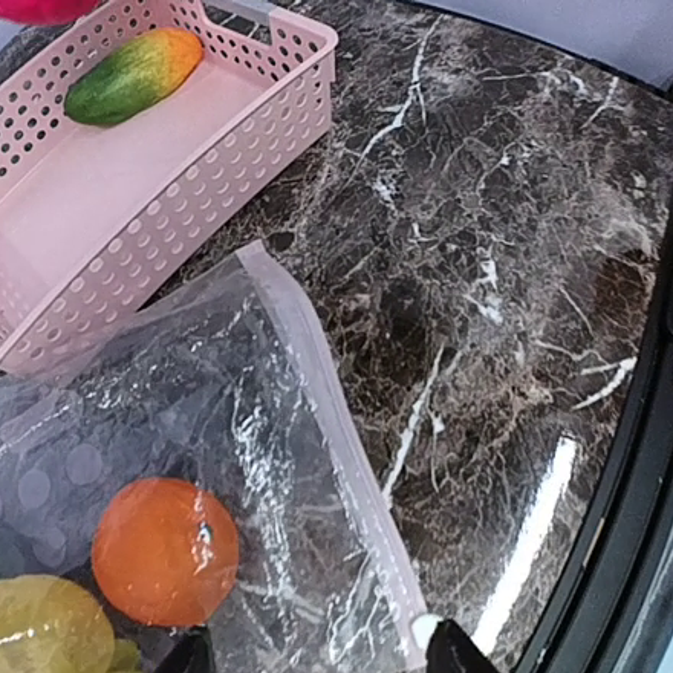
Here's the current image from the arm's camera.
Would the pink slotted basket at pixel (40, 225) be cut away before the middle if you cropped the photo bit by bit from its right side?
=> no
Suppose you stand behind the camera facing the same way. Which shoulder, right or left, is the pink slotted basket at pixel (40, 225) farther from?
=> right
